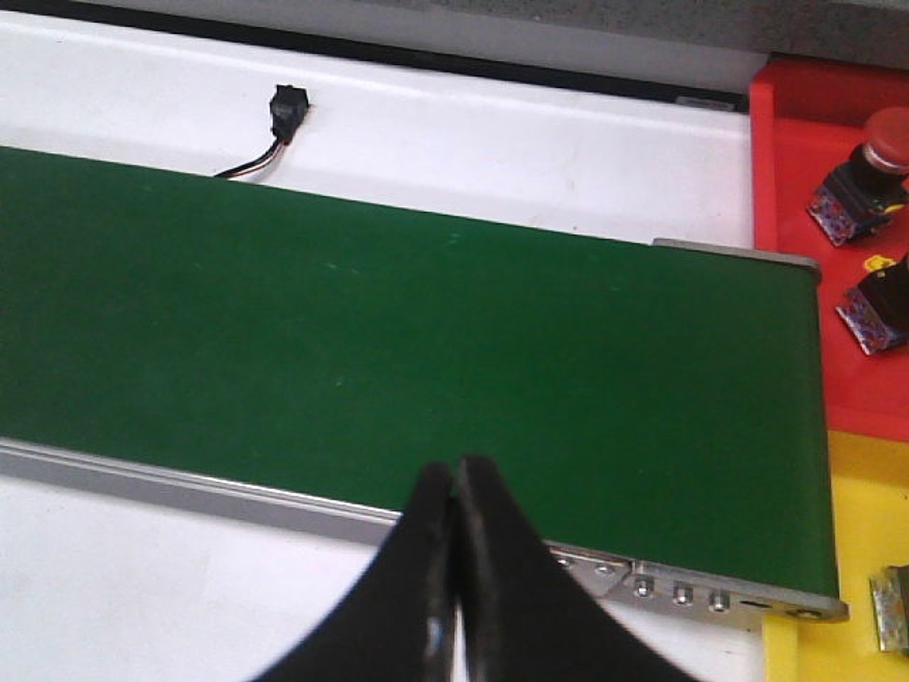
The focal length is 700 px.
* **jaws-to-red cap at (x=888, y=127) translation:** 21.9 cm to the right / 3.9 cm up / 27.6 cm forward
* **left or right from the jaws to the yellow tray at (x=869, y=468):** Right
* **claw alignment to the red tray at (x=813, y=105):** 22.7 cm to the right / 4.4 cm up
* **the yellow tray at (x=869, y=468) forward distance from tips along the approach axis:** 19.9 cm
